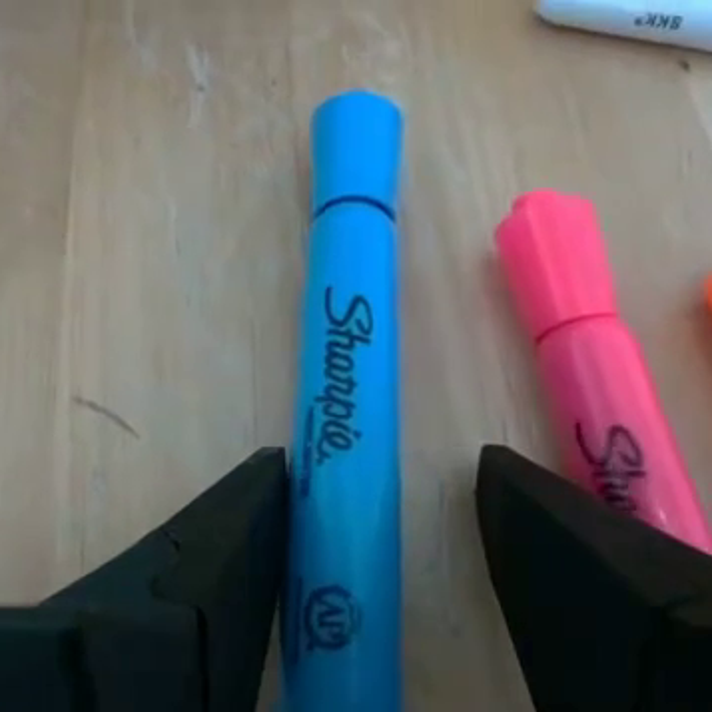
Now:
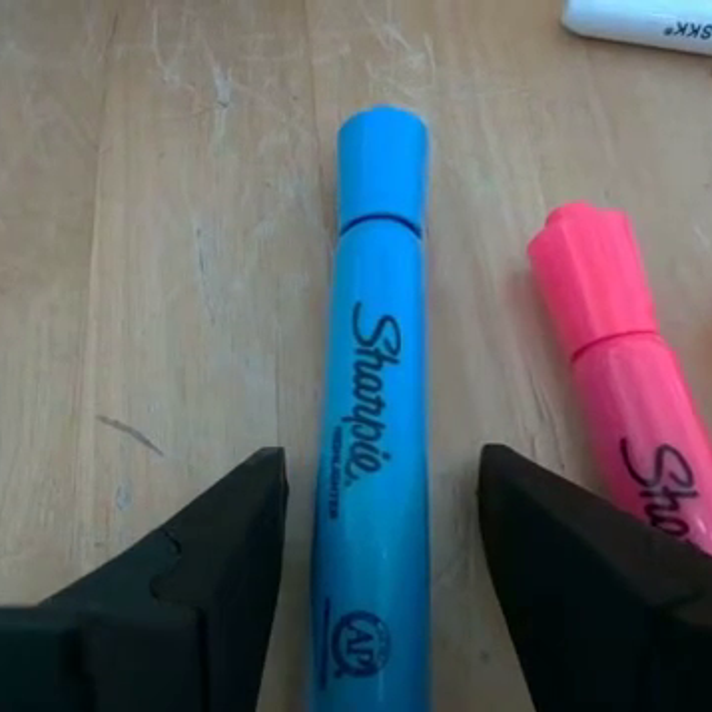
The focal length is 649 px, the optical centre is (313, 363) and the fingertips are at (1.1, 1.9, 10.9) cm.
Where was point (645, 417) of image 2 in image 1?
[605, 399]
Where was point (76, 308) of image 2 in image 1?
[52, 289]
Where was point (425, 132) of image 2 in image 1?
[400, 117]
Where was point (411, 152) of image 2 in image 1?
[386, 137]
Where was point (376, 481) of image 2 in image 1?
[348, 459]
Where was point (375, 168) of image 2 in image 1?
[350, 152]
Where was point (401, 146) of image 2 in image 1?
[376, 131]
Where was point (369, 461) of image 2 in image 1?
[341, 439]
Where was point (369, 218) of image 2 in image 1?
[344, 200]
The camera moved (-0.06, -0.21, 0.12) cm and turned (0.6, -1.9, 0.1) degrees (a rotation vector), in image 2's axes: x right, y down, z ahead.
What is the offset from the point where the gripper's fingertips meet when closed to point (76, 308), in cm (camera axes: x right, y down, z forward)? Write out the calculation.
Match in image 1: (52, 289)
Lens distortion: small
Without the rotation = (52, 289) rotated by (-0.6, 1.9, -0.1) degrees = (77, 297)
Shift in y = 297 - 308 = -11 px
Pixels from centre = 297 - 363 = -66 px
Depth = (focal length × move down - pixels from centre × move ahead) / shift = (649 × (-0.21) - (-66) × 0.12) / (-11) = (-136.29 - (-7.92)) / (-11) = -128.37 / (-11) = 11.7 cm
Right of the camera = (x - centre x) × depth / focal length = (76 - 313) × 11.7 / 649 = -4.3 cm
Down from the camera = (y - centre y) × depth / focal length = (308 - 363) × 11.7 / 649 = -1.0 cm
From the fingertips = (right, down, depth) - fingertips = (-4.3, -1.0, 11.7) - (1.1, 1.9, 10.9) = (-5.4, -2.9, 0.8) cm
Between the fingers? no
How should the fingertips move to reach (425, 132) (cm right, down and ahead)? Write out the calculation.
Match in image 1: (400, 117)
Lens distortion: small
Without the rotation = (400, 117) rotated by (-0.6, 1.9, -0.1) degrees = (421, 123)
Shift in y = 123 - 132 = -9 px, too small to triangulate
Estimated depth ≈ 13.4 cm
Right of the camera = (x - centre x) × depth / focal length = (425 - 313) × 13.4 / 649 = 2.3 cm
Down from the camera = (y - centre y) × depth / focal length = (132 - 363) × 13.4 / 649 = -4.8 cm
From the fingertips = (right, down, depth) - fingertips = (2.3, -4.8, 13.4) - (1.1, 1.9, 10.9) = (1.2, -6.7, 2.5) cm
Between the fingers? no
